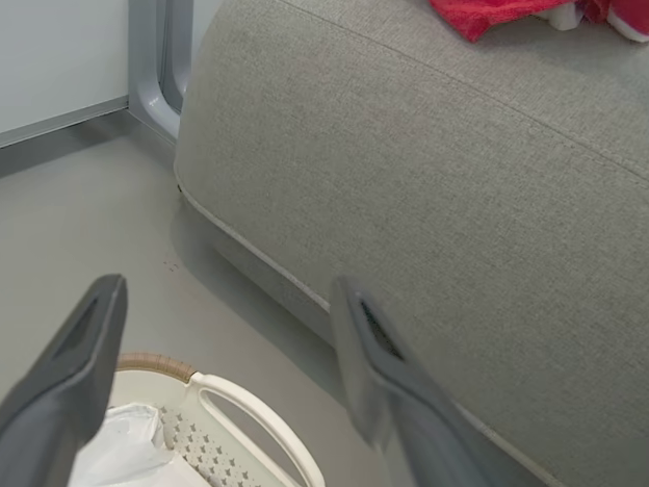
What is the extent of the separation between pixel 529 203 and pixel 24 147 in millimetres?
688

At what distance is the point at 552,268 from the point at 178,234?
1.506 feet

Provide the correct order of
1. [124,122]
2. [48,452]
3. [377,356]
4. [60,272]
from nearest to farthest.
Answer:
[48,452]
[377,356]
[60,272]
[124,122]

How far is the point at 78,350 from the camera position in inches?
3.16

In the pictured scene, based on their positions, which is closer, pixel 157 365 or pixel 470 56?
pixel 157 365

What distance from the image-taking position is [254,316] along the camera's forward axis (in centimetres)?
60.7

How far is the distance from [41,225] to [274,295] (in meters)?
0.332

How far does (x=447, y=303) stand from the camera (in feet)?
1.366

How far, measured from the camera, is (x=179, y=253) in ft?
2.134

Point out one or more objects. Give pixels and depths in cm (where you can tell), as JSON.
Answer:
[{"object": "metal post", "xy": [161, 32], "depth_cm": 75.1}, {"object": "seat", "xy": [535, 220], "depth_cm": 37.1}, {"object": "basket", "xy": [264, 447]}]

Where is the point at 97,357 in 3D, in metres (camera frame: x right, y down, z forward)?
(-0.038, 0.019, 0.081)

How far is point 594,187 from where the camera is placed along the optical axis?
0.361 metres

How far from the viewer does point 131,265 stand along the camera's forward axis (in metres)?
0.608

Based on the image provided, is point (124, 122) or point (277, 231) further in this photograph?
point (124, 122)

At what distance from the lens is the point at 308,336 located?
61.2cm

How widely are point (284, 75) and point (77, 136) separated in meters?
0.487

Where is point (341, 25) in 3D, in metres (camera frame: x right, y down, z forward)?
(0.012, -0.170, 0.425)

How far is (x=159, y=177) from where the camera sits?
75.3 cm
